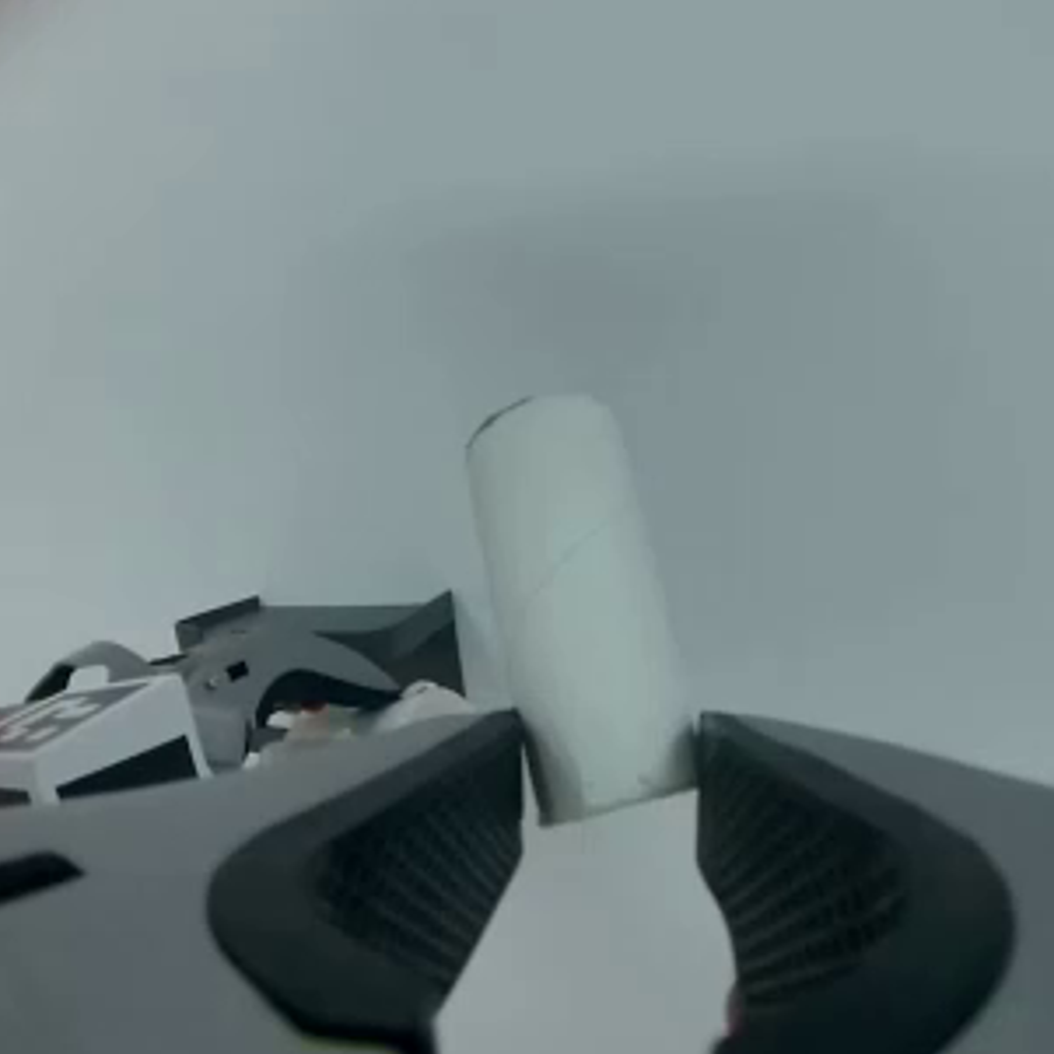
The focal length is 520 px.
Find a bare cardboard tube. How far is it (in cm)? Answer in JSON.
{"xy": [569, 586], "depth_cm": 11.3}
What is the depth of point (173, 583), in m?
0.370
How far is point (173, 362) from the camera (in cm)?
37.3
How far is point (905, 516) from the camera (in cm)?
31.9
